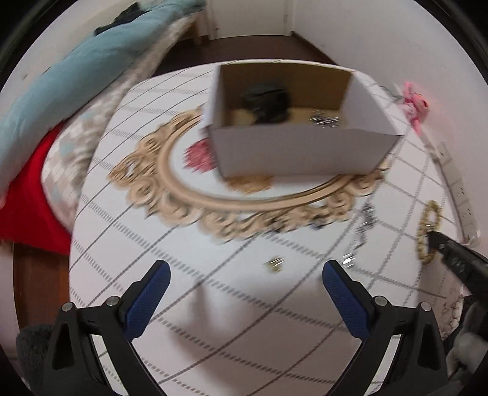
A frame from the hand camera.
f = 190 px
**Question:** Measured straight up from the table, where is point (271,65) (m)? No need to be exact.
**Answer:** Around 0.07 m.

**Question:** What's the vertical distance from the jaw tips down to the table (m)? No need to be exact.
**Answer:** Around 0.03 m.

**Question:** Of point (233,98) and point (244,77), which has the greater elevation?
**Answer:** Point (244,77).

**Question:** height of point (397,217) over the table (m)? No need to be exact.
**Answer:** Around 0.00 m.

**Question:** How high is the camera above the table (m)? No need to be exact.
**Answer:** Around 0.16 m.

